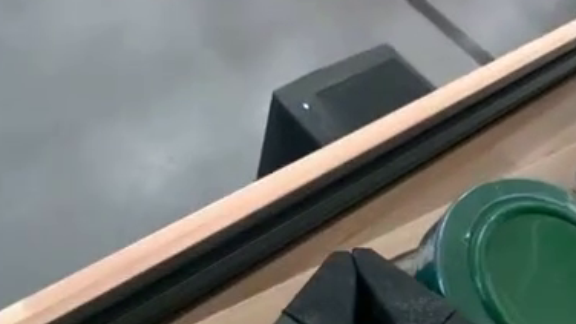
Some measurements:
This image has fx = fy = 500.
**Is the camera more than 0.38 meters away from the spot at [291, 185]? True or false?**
False.

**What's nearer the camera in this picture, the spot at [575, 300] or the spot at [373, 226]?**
The spot at [575, 300].

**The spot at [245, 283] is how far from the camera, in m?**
0.200 meters.

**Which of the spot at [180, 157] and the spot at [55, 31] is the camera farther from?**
The spot at [55, 31].

